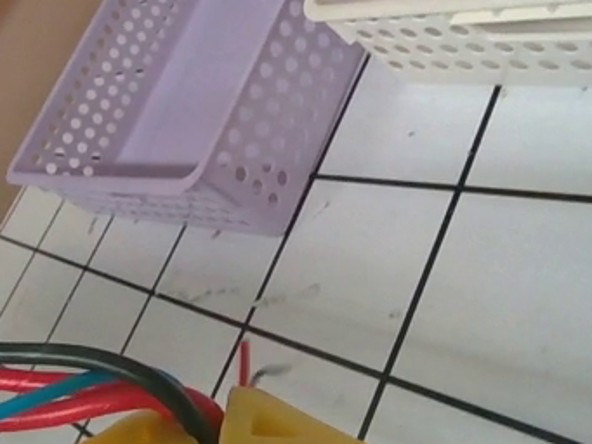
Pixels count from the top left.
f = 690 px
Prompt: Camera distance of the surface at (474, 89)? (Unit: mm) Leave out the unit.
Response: 376

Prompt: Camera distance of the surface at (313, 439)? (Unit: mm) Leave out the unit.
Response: 79

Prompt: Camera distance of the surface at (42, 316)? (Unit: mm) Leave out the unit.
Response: 546

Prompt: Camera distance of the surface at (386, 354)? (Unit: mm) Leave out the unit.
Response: 332

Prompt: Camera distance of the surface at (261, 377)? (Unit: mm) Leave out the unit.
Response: 371

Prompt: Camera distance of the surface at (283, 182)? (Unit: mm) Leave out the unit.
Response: 404

